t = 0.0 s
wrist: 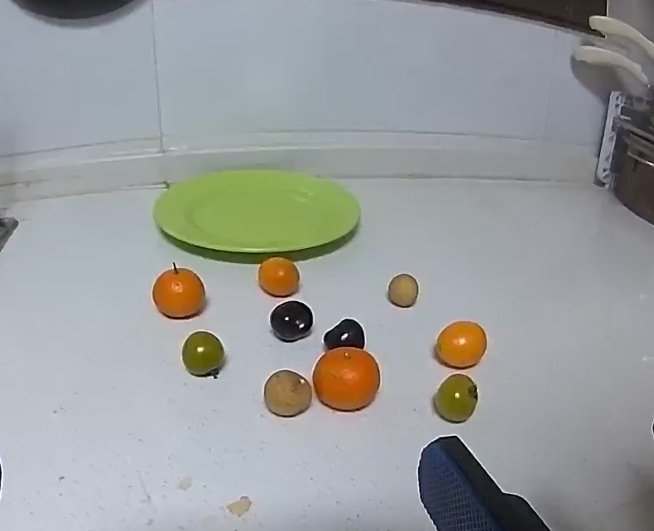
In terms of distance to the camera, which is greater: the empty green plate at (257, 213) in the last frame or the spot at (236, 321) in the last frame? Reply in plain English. Given the empty green plate at (257, 213) in the last frame and the spot at (236, 321) in the last frame, the farther one from the lens is the empty green plate at (257, 213) in the last frame.
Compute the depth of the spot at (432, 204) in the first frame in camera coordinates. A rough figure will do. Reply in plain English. The range from the camera to the spot at (432, 204) in the first frame is 629 mm.
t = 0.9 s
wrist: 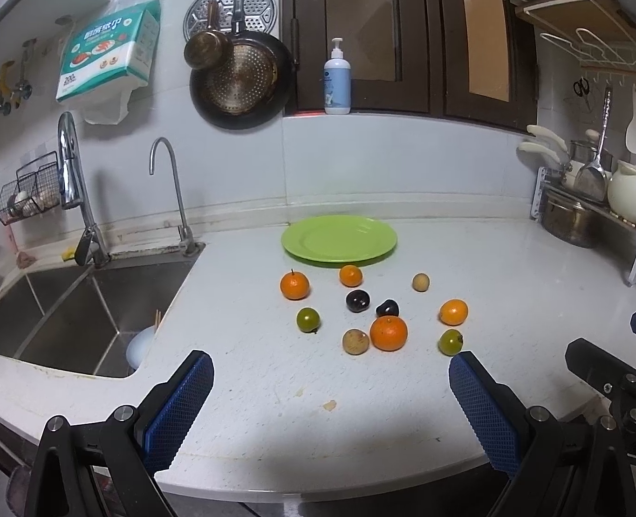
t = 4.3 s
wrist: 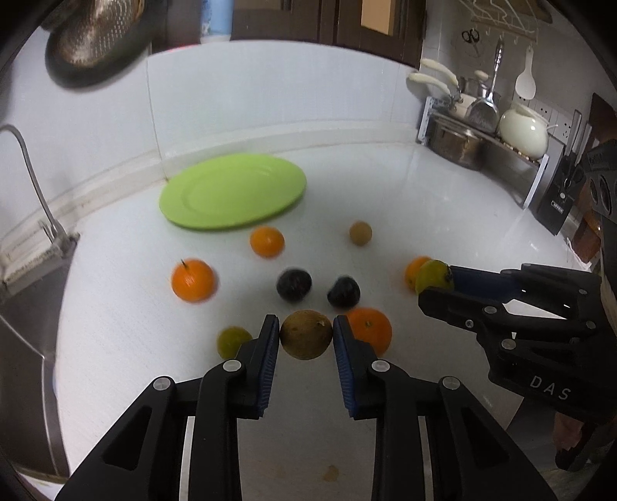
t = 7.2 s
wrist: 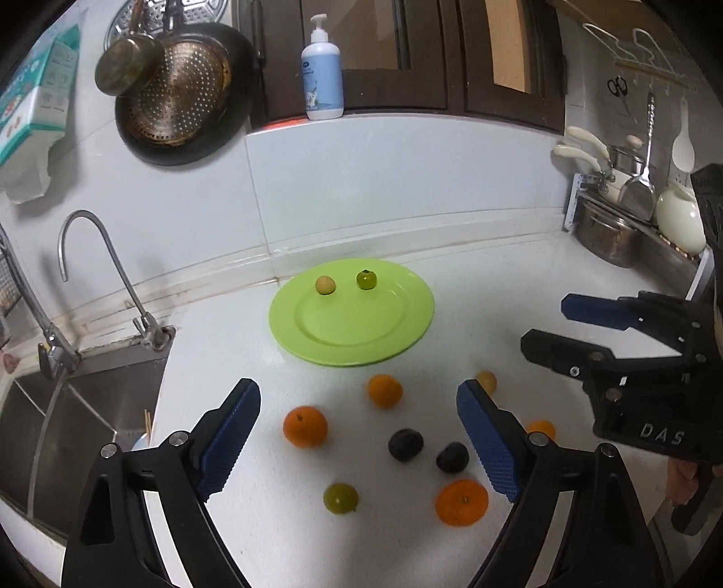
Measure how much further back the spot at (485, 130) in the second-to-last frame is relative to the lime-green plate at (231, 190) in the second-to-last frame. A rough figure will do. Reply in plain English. Relative to the camera, the spot at (485, 130) in the second-to-last frame is deeper than the lime-green plate at (231, 190) in the second-to-last frame by 93 mm.
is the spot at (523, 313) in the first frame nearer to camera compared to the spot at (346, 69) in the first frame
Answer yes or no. yes
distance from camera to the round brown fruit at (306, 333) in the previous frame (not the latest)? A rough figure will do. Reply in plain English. The camera is separated from the round brown fruit at (306, 333) in the previous frame (not the latest) by 109 mm.
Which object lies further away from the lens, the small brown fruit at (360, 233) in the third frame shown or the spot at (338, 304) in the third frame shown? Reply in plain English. When the small brown fruit at (360, 233) in the third frame shown and the spot at (338, 304) in the third frame shown are compared by camera distance, the farther is the small brown fruit at (360, 233) in the third frame shown.
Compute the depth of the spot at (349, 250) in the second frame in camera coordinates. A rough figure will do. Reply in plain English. Seen from the camera, the spot at (349, 250) in the second frame lies at a depth of 516 mm.
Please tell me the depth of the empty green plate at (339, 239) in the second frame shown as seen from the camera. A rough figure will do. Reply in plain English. The empty green plate at (339, 239) in the second frame shown is at a depth of 561 mm.
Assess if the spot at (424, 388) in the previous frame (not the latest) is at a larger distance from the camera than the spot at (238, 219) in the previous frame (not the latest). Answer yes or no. no
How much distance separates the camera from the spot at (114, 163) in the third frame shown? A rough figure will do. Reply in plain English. The camera is separated from the spot at (114, 163) in the third frame shown by 296 mm.
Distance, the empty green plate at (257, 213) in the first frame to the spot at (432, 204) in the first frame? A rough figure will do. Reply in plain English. Going straight from the empty green plate at (257, 213) in the first frame to the spot at (432, 204) in the first frame covers 223 mm.
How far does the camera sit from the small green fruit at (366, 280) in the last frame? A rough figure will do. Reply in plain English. The small green fruit at (366, 280) in the last frame appears at a camera distance of 402 mm.
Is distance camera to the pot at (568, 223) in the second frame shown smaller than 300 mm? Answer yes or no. no
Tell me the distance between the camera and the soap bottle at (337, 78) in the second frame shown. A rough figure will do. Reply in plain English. The distance from the camera to the soap bottle at (337, 78) in the second frame shown is 532 mm.
